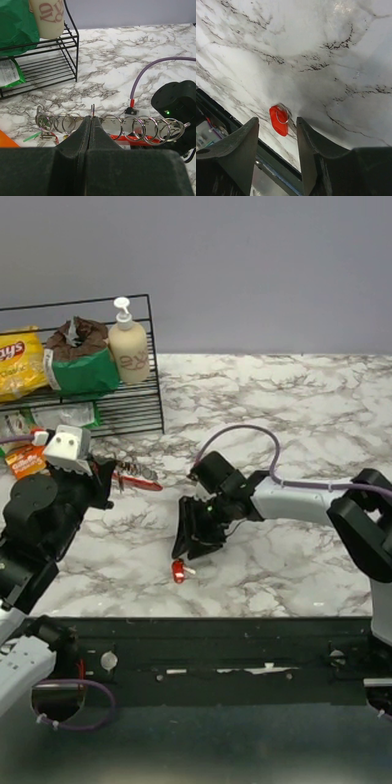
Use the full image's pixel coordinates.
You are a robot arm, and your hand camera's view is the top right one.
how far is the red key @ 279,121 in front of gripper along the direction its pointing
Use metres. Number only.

0.010

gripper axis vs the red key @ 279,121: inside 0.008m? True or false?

False.

